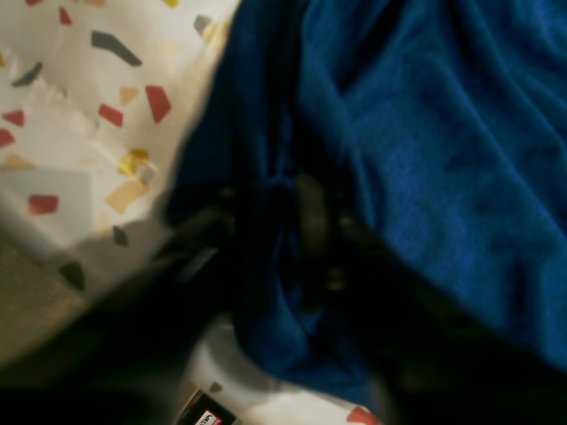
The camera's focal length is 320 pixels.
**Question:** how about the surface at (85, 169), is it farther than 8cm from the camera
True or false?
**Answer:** True

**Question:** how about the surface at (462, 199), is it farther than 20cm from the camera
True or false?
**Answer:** False

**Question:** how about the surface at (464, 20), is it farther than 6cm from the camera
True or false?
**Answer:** True

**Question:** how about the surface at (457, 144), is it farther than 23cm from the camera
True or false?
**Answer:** False

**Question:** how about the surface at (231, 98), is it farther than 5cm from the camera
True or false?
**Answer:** True

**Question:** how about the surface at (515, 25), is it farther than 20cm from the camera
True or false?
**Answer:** False

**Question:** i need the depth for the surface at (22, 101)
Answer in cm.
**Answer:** 11.6cm

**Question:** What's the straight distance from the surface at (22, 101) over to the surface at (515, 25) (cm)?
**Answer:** 20.0cm

